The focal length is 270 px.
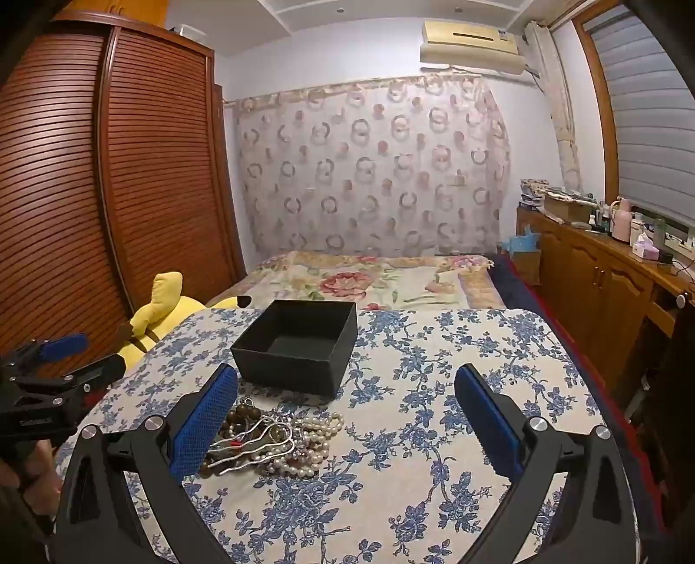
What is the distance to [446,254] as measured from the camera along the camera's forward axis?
216.4cm

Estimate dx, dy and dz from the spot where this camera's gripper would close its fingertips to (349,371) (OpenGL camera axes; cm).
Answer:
(0.3, -6.3, -20.0)

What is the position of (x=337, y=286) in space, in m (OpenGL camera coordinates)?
(-0.040, 0.033, -1.276)

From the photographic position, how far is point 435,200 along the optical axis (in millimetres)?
1999

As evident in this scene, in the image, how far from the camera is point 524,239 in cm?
158.3

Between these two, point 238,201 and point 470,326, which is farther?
point 238,201

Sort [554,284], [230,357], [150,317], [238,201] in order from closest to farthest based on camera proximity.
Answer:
[230,357]
[150,317]
[554,284]
[238,201]

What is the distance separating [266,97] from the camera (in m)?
1.816

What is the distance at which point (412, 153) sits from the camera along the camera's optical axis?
6.157ft

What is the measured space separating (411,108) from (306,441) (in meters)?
2.261

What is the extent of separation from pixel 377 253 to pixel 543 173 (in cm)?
169.6

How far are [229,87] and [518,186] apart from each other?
2.783 meters

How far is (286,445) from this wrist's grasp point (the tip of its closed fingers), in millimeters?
148

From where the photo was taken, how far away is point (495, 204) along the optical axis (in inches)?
73.93

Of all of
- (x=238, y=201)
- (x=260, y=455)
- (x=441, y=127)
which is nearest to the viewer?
(x=260, y=455)

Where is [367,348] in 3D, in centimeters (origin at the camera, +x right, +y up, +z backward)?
(3.0, -7.7, -36.9)

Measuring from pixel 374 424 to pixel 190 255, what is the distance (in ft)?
3.885

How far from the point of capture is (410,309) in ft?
3.343

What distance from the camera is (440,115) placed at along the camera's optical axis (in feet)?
5.533

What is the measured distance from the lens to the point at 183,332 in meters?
0.451

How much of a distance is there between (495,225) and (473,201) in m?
0.281

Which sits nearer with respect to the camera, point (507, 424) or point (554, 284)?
point (507, 424)

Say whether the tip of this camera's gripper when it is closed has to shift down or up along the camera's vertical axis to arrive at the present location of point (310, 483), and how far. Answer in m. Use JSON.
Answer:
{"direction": "down", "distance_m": 0.134}

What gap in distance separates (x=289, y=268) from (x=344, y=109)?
1.430 m

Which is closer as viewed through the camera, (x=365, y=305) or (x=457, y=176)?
(x=365, y=305)

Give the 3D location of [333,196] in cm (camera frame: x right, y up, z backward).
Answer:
(-10.6, 80.4, -212.8)

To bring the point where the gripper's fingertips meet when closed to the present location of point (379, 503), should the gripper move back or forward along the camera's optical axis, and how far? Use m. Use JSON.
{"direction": "forward", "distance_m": 0.040}
